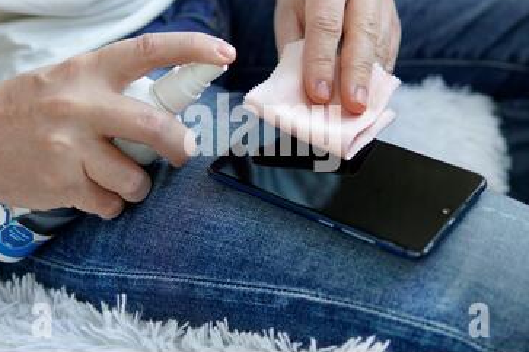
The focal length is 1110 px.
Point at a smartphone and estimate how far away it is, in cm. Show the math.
Location: (363, 192)
Opposite edges: (209, 169), (468, 207)
Span in the image = √((468 - 209)² + (207 - 169)²) = 262 px
Real span ≈ 14.4 cm
Depth = focal length × real span / span in the image = 1110 × 14.4 / 262 = 61.0 cm
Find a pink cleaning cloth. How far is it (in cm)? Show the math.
Location: (318, 118)
Opposite edges: (249, 92), (391, 122)
Span in the image = √((391 - 249)² + (122 - 92)²) = 145 px
Real span ≈ 8.1 cm
Depth = focal length × real span / span in the image = 1110 × 8.1 / 145 = 62.0 cm
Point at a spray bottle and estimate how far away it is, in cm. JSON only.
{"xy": [44, 227], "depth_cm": 63.4}
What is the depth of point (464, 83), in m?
0.792
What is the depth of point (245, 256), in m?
0.601
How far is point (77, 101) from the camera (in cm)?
58.7
